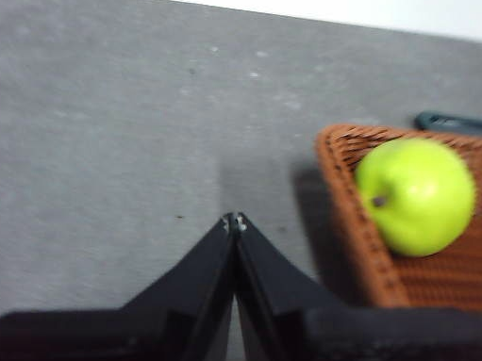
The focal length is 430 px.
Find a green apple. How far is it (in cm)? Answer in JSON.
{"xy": [416, 196], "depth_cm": 24.4}
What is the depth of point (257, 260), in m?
0.098
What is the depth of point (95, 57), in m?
0.495
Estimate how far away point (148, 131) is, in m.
0.384
